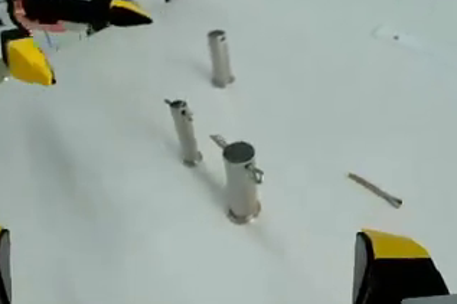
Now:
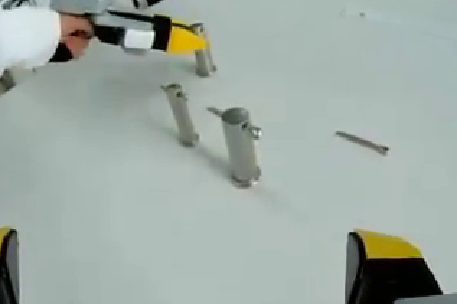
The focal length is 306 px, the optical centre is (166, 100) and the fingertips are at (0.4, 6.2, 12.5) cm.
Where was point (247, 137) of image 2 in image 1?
[249, 178]
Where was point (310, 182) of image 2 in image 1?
[311, 229]
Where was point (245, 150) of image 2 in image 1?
[246, 186]
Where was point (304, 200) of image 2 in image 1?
[301, 250]
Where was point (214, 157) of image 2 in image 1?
[214, 183]
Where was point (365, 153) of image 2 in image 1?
[375, 202]
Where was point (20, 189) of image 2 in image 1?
[15, 186]
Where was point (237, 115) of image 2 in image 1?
[241, 152]
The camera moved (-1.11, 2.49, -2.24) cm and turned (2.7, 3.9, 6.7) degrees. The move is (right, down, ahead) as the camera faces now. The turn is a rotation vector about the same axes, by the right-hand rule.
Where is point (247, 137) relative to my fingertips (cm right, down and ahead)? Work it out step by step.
In image 1: (249, 178)
Lens distortion: small
Without the rotation = (249, 178) rotated by (-2.7, -3.9, -6.7) degrees = (237, 183)
Parallax in y = 183 - 137 = 46 px
Pixels from centre = 183 - 100 = 83 px
Depth = (focal length × move down - pixels from centre × move ahead) / parallax = (306 × 2.49 - 83 × (-2.24)) / 46 = (761.94 - (-185.92)) / 46 = 947.86 / 46 = 20.6 cm
Right of the camera ≈ 5.6 cm
Down from the camera ≈ 2.6 cm
From the fingertips = (right, down, depth) - fingertips = (5.6, 2.6, 20.6) - (0.4, 6.2, 12.5) = (5.2, -3.6, 8.1) cm
Between the fingers? no
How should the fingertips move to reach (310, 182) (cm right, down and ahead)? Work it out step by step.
In image 1: (311, 229)
Lens distortion: too large to triangulate
Depth ≈ 21.0 cm
Right of the camera ≈ 11.0 cm
Down from the camera ≈ 6.3 cm
From the fingertips = (right, down, depth) - fingertips = (11.0, 6.3, 21.0) - (0.4, 6.2, 12.5) = (10.6, 0.1, 8.5) cm
Between the fingers? no
